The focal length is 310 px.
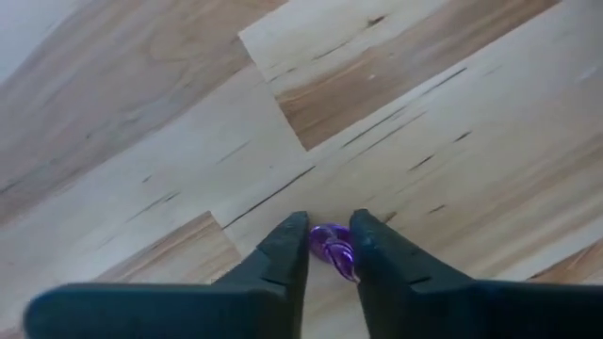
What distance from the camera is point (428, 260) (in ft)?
0.225

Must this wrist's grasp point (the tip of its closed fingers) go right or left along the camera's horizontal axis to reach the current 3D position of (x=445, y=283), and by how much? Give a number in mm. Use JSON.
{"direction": "right", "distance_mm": 17}

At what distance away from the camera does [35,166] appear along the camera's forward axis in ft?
0.327

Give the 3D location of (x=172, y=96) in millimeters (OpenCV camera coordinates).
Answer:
(-42, -24, 98)

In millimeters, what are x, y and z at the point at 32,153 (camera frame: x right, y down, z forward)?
(-89, -6, 99)

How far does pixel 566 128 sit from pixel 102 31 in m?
0.158

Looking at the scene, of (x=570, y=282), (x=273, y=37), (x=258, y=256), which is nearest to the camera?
(x=258, y=256)

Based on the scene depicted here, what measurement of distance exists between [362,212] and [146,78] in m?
0.082

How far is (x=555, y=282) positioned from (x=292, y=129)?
4.68 inches

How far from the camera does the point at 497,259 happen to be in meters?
0.115

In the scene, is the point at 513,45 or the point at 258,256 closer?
the point at 258,256

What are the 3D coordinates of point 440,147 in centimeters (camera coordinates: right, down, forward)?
(4.8, -0.9, 10.6)

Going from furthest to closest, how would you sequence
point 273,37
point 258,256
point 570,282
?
point 570,282, point 273,37, point 258,256

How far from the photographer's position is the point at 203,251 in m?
0.109

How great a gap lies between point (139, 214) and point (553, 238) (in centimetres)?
15.2

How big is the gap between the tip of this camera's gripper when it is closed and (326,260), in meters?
0.013

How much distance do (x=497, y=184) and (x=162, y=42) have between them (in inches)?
4.86

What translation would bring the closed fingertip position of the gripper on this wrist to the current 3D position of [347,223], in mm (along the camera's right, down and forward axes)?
(6, -1, 0)

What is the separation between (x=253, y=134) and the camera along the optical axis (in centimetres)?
10.1

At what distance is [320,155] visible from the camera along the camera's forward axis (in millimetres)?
104

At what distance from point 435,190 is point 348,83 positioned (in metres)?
0.049

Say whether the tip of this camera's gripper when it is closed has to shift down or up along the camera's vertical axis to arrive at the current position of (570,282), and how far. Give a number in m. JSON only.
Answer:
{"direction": "down", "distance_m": 0.026}

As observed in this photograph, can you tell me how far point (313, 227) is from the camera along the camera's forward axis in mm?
109

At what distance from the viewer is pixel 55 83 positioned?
95 mm

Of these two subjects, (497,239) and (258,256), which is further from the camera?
(497,239)

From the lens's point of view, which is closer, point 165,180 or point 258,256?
point 258,256

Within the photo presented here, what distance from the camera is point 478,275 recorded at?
116mm
